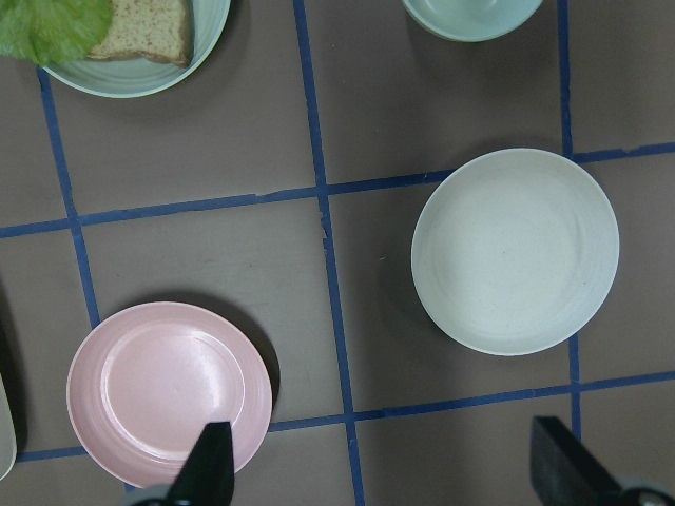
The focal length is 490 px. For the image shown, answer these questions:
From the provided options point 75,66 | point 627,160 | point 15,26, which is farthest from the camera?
point 627,160

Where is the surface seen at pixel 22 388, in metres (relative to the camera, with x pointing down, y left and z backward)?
(0.139, 0.329, -0.505)

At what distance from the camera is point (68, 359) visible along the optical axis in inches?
19.76

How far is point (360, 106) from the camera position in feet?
1.533

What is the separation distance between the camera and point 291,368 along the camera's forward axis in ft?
1.675

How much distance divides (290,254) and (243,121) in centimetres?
13.6

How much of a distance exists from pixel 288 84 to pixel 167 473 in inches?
16.26

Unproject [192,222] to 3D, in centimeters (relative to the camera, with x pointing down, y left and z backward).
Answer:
(-3.2, 14.5, -48.1)

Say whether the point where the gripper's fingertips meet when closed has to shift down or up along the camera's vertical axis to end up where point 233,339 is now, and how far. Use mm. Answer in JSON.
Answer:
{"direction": "down", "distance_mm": 28}

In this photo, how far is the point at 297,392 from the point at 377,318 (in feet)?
0.377

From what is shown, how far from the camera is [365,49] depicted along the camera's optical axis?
1.503 ft

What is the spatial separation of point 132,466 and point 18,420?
5.18 inches

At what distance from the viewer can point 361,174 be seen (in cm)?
47.8

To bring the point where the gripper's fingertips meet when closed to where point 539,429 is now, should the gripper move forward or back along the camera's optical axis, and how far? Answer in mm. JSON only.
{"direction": "back", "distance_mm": 19}

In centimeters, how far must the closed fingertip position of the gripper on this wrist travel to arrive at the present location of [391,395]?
37.2

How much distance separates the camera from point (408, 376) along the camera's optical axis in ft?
1.691

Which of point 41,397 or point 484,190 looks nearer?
point 484,190

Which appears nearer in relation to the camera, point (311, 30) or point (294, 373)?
point (311, 30)

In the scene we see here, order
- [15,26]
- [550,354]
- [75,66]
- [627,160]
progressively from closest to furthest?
1. [15,26]
2. [75,66]
3. [627,160]
4. [550,354]

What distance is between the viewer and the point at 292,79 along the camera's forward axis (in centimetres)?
46.1

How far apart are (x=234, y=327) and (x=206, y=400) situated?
0.297 feet

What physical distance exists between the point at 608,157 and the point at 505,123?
4.29 inches

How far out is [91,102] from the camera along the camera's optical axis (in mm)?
458

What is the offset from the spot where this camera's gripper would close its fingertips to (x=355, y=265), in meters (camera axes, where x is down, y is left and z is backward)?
(-0.047, -0.003, -0.333)

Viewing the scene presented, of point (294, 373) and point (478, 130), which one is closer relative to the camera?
point (478, 130)

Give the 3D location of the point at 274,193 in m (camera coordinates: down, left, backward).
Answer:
(-0.060, 0.064, -0.479)

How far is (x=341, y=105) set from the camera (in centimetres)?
46.6
